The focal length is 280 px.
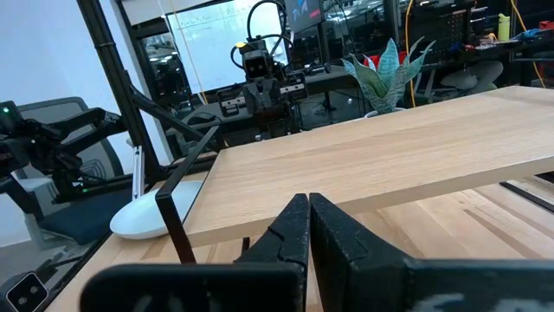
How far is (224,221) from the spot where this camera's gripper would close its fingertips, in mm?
113

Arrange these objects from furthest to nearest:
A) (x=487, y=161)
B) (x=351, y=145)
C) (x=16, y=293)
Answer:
1. (x=16, y=293)
2. (x=351, y=145)
3. (x=487, y=161)

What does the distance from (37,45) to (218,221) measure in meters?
3.010

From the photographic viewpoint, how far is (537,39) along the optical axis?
8.123 feet

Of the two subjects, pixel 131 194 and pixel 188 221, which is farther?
pixel 131 194

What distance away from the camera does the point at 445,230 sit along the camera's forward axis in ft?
1.176

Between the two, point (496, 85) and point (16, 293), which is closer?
point (16, 293)

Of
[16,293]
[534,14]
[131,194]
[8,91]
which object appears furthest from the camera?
[534,14]

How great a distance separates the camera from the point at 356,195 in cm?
20.1

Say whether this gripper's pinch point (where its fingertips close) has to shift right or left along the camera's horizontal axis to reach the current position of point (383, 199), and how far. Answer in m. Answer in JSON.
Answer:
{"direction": "right", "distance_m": 0.061}

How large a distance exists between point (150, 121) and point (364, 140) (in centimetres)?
72.2

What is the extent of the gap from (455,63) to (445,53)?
13.6 cm

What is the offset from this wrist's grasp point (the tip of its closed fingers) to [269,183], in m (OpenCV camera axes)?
(-0.021, 0.006, 0.145)

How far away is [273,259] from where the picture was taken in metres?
0.059

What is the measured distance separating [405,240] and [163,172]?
26.02 inches

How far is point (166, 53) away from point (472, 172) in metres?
3.848

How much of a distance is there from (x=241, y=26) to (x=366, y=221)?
3340 millimetres

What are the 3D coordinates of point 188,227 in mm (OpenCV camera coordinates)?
(-69, 52, 206)

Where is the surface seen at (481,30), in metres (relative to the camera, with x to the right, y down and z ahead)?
(1.776, -1.115, 2.459)

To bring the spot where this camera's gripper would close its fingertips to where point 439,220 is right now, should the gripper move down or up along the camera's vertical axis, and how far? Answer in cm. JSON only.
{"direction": "down", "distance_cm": 6.8}

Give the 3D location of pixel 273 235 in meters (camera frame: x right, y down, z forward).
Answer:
(-0.002, 0.020, 0.071)

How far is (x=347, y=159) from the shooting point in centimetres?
26.5

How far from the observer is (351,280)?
5.8cm

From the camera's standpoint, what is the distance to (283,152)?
32.8 cm

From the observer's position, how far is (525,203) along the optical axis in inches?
14.70

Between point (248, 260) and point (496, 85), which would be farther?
point (496, 85)

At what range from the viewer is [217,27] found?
3290mm
